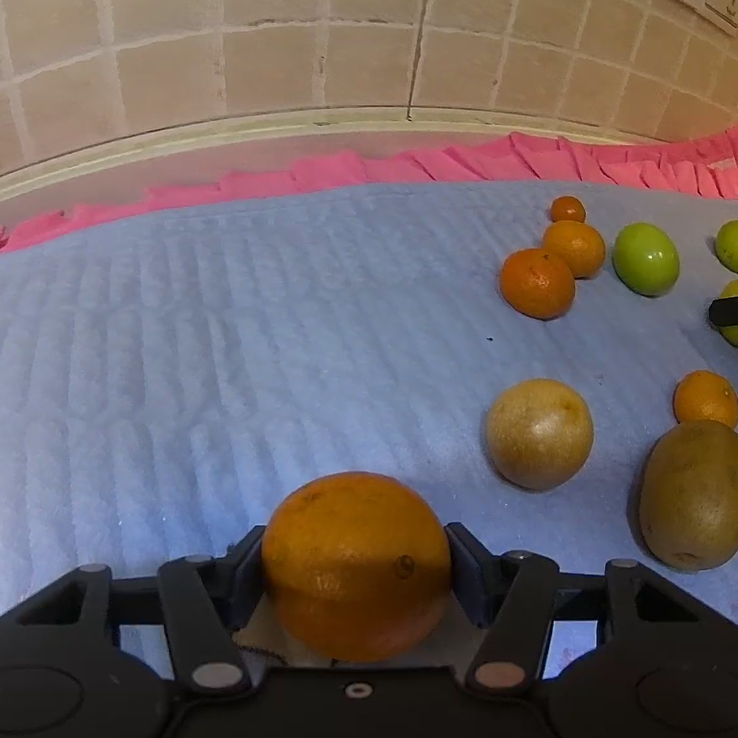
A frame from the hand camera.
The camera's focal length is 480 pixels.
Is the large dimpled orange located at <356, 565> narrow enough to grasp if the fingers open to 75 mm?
yep
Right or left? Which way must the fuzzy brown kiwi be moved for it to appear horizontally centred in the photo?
left
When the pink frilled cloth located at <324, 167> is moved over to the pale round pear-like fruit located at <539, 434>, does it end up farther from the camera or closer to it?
closer
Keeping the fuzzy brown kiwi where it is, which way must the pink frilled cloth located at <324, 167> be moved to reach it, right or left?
right
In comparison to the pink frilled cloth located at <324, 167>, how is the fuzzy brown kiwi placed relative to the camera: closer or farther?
closer
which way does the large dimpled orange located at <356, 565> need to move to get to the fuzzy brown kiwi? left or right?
right
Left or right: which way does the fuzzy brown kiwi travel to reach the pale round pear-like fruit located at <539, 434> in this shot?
left
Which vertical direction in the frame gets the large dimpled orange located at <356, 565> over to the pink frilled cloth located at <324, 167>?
up
